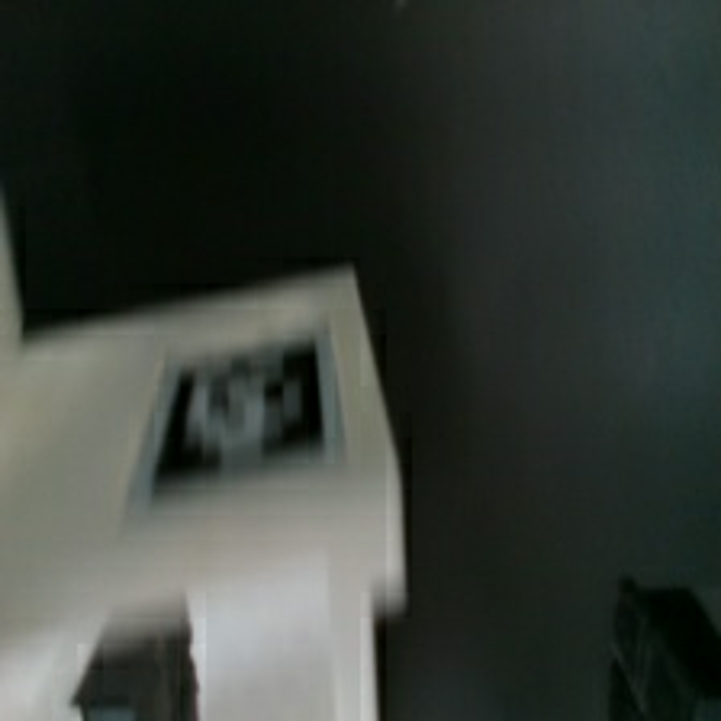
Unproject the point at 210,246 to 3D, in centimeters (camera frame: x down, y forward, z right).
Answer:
(-1.1, 9.0, -2.7)

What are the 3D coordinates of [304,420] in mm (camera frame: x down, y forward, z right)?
(5, 67, -8)

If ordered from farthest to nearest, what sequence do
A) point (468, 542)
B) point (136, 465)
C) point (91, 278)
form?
point (468, 542) → point (91, 278) → point (136, 465)

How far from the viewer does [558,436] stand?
10.8 cm

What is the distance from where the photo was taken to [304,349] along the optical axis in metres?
0.079

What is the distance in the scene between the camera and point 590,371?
10.6 cm

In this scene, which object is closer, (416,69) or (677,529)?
(416,69)

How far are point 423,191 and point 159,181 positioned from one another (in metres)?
0.046

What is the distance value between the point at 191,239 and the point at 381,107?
0.036 m

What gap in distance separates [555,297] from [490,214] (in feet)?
0.057

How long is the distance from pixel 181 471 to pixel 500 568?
7.4 cm

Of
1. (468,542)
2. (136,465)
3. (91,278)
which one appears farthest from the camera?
(468,542)

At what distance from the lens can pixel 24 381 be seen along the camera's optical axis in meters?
0.082

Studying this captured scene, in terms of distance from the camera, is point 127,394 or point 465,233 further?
point 465,233

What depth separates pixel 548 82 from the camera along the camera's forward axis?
0.093 m

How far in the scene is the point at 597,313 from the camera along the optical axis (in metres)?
0.104

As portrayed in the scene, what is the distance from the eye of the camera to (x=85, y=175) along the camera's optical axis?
8.5cm

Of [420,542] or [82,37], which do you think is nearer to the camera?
[82,37]

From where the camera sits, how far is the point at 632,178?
3.89 inches

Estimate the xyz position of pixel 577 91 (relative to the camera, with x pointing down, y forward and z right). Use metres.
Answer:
(-0.027, 0.094, 0.039)

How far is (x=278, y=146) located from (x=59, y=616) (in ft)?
0.175

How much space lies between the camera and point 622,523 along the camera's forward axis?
115 mm
